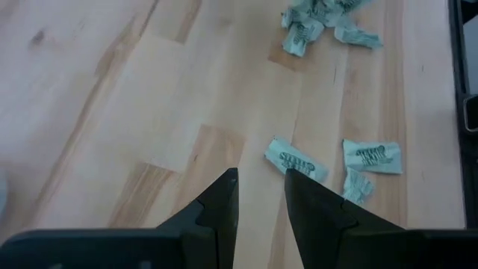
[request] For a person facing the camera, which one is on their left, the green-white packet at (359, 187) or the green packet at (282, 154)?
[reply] the green-white packet
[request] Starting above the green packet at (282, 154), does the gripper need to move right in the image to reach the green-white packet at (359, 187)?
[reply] yes
